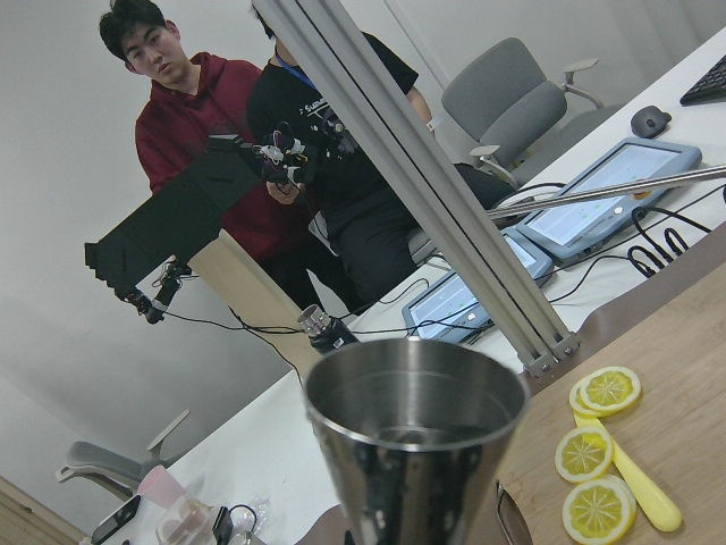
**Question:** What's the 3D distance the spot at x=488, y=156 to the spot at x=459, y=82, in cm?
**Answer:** Around 33.7 cm, point to point.

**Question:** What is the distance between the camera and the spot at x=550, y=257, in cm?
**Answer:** Roughly 97.6 cm.

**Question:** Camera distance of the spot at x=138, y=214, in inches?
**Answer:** 43.7 in or so.

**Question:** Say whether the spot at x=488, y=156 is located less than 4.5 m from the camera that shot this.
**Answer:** Yes

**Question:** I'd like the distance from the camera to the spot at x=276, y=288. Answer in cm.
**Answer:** Roughly 125.5 cm.

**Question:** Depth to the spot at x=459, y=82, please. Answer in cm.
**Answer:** Estimated at 218.1 cm.

